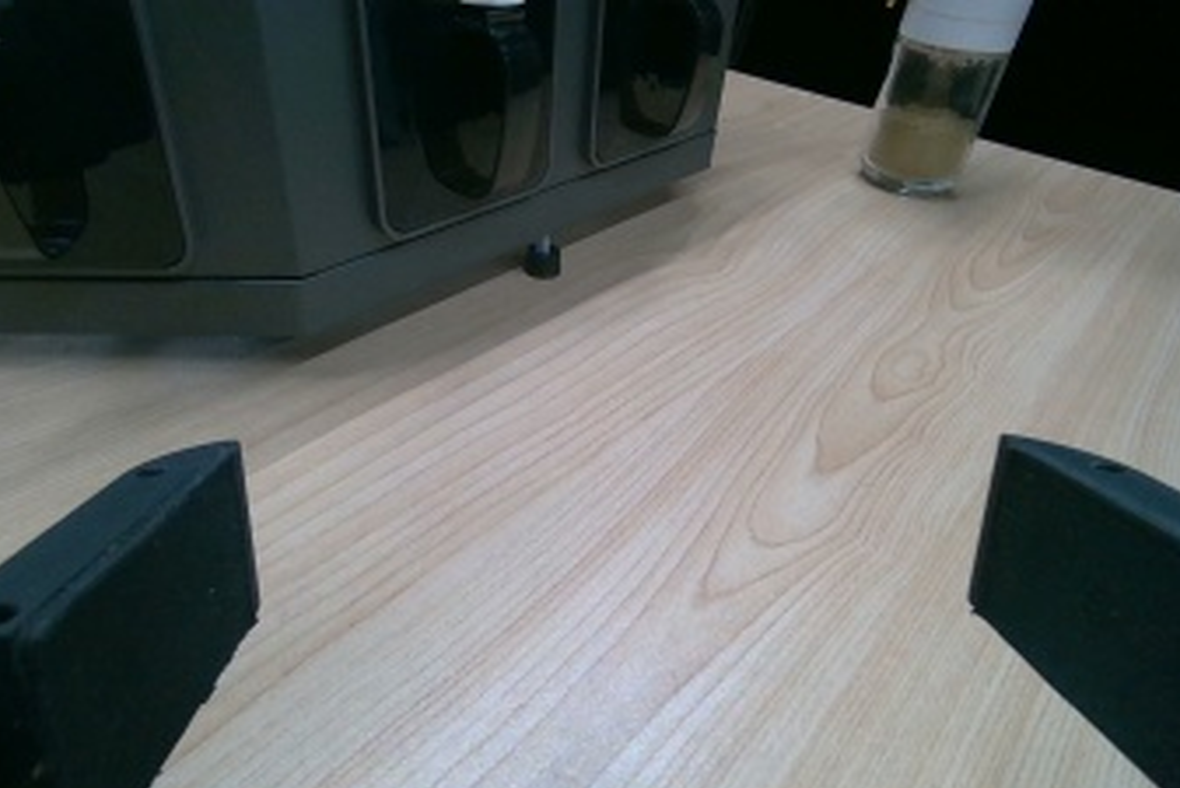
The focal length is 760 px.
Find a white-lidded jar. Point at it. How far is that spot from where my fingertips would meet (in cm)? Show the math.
Where the fingertips would meet: at (597, 472), depth: about 11.4 cm
White-lidded jar: at (905, 152), depth: about 46.8 cm
Ahead = object depth - fingertip depth = 46.8 - 11.4 = 35.4 cm
Right of the fingertips: about 22.1 cm
Down from the fingertips: about -17.4 cm
Straight-line distance = sqrt(ahead^2 + right^2 + down^2) = sqrt(35.4^2 + 22.1^2 + (-17.4)^2) = 45.2 cm
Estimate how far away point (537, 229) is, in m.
0.346
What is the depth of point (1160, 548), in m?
0.070
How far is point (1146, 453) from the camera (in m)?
0.290
